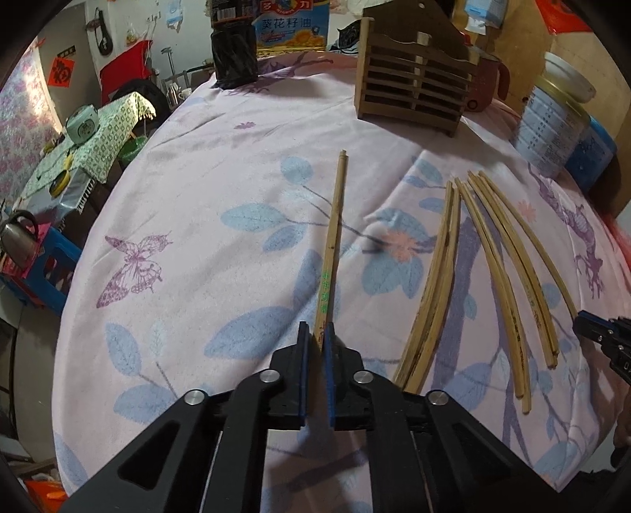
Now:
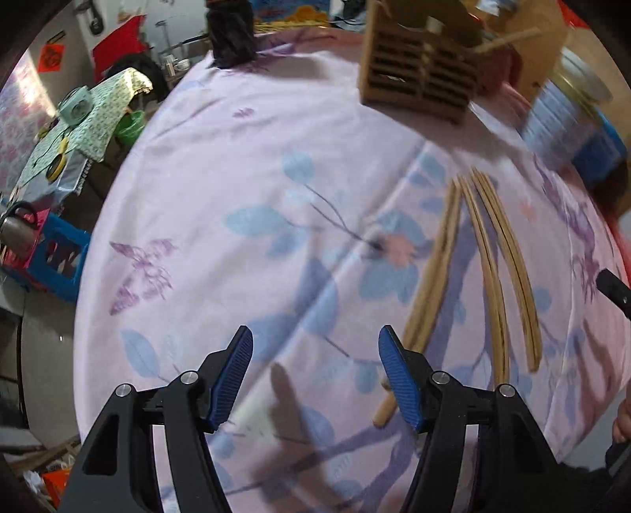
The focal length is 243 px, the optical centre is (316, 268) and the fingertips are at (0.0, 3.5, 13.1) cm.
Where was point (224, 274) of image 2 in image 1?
[218, 267]
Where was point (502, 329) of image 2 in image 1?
[516, 324]
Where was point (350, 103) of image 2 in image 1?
[347, 117]
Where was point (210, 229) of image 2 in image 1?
[207, 225]
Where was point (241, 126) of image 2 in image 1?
[241, 136]
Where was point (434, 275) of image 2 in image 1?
[439, 269]
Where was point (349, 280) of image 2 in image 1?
[350, 273]
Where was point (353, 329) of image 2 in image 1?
[356, 324]
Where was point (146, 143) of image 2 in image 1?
[150, 149]
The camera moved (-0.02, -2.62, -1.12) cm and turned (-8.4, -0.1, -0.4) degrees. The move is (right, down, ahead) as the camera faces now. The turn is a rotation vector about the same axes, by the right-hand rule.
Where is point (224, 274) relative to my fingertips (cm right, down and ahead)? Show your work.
In image 1: (218, 267)
Lens distortion: small
Corrected for the turn = (218, 267) rotated by (8.4, 0.1, 0.4) degrees = (217, 230)
Parallax in y = 230 - 274 = -44 px
Pixels from centre = 230 - 268 = -38 px
Depth = (focal length · move down - pixels from centre · move ahead) / parallax = (243 · (-2.62) - (-38) · (-1.12)) / (-44) = (-636.66 - 42.56) / (-44) = -679.22 / (-44) = 15.4 cm
Right of the camera ≈ -6.2 cm
Down from the camera ≈ 0.4 cm
From the fingertips = (right, down, depth) - fingertips = (-6.2, 0.4, 15.4) - (0.0, 3.5, 13.1) = (-6.2, -3.1, 2.3) cm
Between the fingers? no
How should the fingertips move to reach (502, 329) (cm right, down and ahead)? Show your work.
In image 1: (516, 324)
Lens distortion: large, but it has little effect on this depth
Corrected for the turn = (516, 324) rotated by (8.4, 0.1, 0.4) degrees = (512, 289)
Parallax in y = 289 - 329 = -40 px
Pixels from centre = 289 - 268 = 21 px
Depth = (focal length · move down - pixels from centre · move ahead) / parallax = (243 · (-2.62) - 21 · (-1.12)) / (-40) = (-636.66 - (-23.52)) / (-40) = -613.14 / (-40) = 15.3 cm
Right of the camera ≈ 15.4 cm
Down from the camera ≈ 5.1 cm
From the fingertips = (right, down, depth) - fingertips = (15.4, 5.1, 15.3) - (0.0, 3.5, 13.1) = (15.4, 1.6, 2.2) cm
Between the fingers? no
